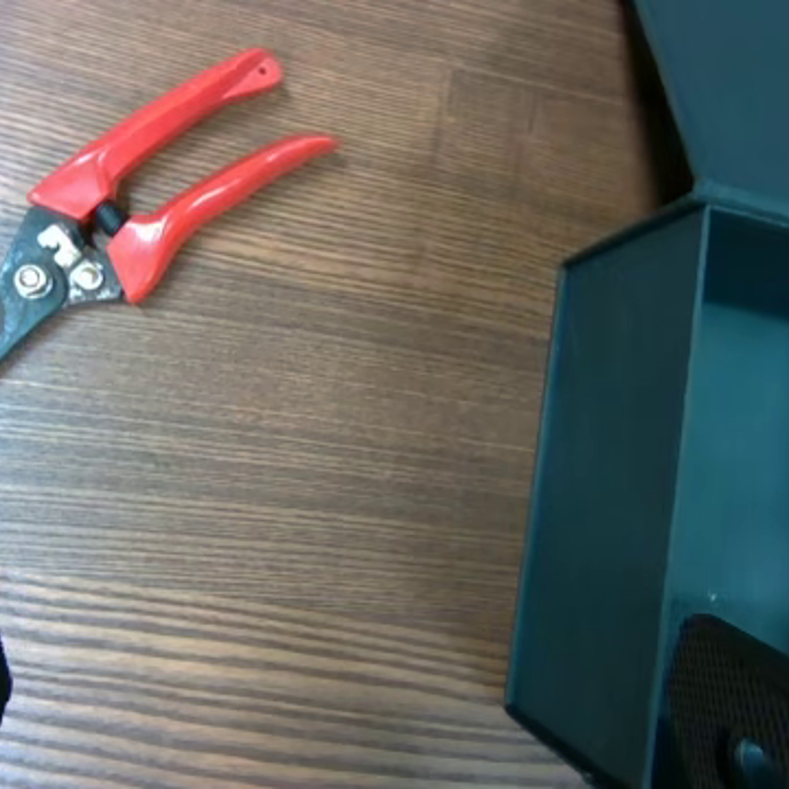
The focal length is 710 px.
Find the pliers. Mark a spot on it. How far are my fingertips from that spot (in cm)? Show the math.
Where the fingertips would meet: at (335, 648), depth ~ 9.5 cm
Pliers: at (90, 253), depth ~ 24.3 cm
Ahead = object depth - fingertip depth = 24.3 - 9.5 = 14.8 cm
Right of the fingertips ~ -8.5 cm
Down from the fingertips ~ -8.3 cm
Straight-line distance = sqrt(ahead**2 + right**2 + down**2) = sqrt(14.8**2 + (-8.5)**2 + (-8.3)**2) = 19.0 cm
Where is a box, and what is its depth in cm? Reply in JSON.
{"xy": [787, 485], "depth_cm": 30.6}
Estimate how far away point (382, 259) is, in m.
0.276
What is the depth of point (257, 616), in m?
0.257
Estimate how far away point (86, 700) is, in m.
0.243
